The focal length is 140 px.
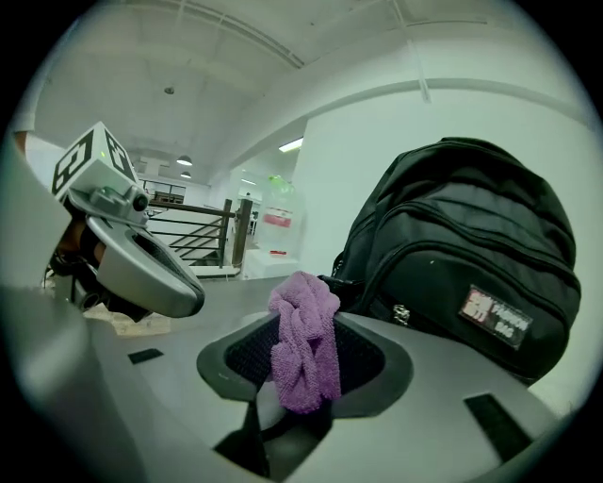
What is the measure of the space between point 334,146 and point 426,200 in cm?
101.3

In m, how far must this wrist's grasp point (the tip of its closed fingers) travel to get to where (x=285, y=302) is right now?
0.011

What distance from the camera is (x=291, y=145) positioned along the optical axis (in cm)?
327.2

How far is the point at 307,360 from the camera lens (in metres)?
0.088

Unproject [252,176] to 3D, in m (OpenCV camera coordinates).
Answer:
(-1.735, -2.212, 4.332)

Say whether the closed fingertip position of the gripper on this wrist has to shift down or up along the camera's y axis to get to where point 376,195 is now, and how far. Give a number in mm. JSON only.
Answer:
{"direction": "up", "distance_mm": 135}

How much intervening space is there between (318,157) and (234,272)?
6.935 feet

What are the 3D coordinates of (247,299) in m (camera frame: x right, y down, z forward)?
(-0.243, 0.237, 0.551)

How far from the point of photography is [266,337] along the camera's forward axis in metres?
0.083

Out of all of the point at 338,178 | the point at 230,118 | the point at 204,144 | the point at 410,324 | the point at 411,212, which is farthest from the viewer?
the point at 204,144

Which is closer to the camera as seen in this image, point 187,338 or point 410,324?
point 410,324

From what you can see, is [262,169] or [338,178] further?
[262,169]

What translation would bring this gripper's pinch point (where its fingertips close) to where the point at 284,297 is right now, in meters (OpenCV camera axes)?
(-0.011, -0.006, 0.010)

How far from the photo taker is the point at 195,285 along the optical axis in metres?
0.091

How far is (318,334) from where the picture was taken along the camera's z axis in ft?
0.301

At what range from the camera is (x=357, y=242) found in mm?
227

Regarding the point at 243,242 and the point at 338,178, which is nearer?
the point at 338,178

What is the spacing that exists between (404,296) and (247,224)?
239.3 cm

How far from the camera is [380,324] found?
76 mm

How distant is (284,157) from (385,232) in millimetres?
4522

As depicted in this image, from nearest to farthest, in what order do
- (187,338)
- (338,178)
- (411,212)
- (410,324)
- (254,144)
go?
(410,324) → (411,212) → (187,338) → (338,178) → (254,144)

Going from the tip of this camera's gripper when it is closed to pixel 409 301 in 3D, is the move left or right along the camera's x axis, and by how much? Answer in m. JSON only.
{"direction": "right", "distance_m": 0.087}

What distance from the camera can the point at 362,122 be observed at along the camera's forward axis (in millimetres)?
743

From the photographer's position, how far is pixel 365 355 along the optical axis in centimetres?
6.4

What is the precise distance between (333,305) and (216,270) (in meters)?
2.496

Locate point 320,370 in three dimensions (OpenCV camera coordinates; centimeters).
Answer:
(1.2, 9.7, 8.7)
